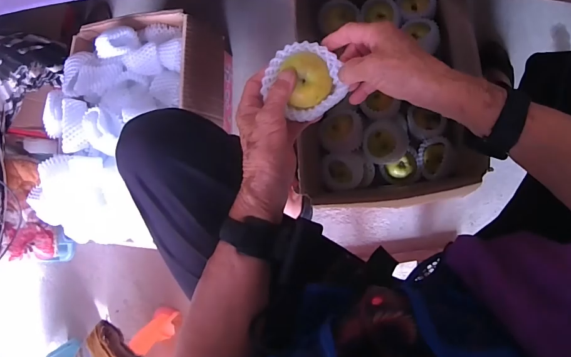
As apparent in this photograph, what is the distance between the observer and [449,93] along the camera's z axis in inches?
11.68

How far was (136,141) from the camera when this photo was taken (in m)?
0.405

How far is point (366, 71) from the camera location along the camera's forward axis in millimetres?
325

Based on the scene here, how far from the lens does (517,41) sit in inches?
28.13

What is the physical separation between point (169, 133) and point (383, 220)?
512mm

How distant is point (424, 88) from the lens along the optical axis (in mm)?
305

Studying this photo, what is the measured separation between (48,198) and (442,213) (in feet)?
2.494

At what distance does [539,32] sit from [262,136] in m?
0.757

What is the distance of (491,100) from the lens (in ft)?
0.925

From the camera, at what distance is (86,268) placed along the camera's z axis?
949 mm

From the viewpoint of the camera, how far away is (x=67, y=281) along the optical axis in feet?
3.186

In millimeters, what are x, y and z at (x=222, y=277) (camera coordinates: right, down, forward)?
(-60, 96, 360)

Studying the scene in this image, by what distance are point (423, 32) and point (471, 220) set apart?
40.4 cm

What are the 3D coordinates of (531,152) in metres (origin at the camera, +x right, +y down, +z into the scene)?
(0.210, -0.015, 0.281)

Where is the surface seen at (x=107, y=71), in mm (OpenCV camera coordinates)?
(-336, -189, 647)

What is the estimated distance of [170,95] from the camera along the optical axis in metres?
0.638
